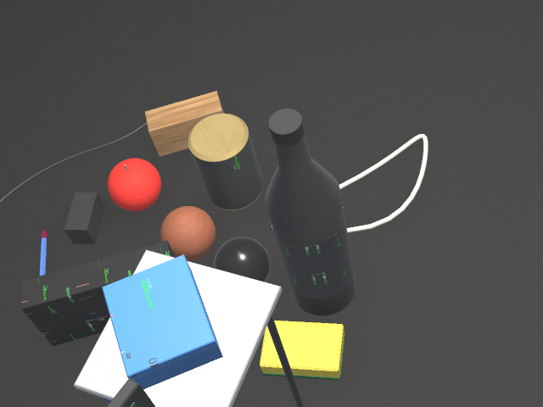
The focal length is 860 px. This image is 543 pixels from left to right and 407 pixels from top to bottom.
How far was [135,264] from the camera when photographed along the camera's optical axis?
959 millimetres

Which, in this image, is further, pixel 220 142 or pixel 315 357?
pixel 220 142

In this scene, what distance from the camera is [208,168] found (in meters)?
1.026

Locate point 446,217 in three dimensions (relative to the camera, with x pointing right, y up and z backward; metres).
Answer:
(0.211, -0.017, -1.040)

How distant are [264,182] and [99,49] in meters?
0.382

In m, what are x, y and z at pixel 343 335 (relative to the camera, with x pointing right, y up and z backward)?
(0.079, -0.146, -0.954)

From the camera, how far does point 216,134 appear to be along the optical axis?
1029mm

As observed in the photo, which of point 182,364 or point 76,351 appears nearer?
point 182,364

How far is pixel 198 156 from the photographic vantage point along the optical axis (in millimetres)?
1018

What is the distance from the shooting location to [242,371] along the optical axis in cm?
63.6

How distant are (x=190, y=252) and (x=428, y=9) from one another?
518mm

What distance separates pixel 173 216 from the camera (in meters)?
1.027

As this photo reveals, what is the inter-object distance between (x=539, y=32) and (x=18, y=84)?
0.759m

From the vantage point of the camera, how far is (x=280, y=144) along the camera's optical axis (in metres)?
0.776

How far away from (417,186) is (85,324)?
0.432 meters

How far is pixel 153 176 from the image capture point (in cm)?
109.0
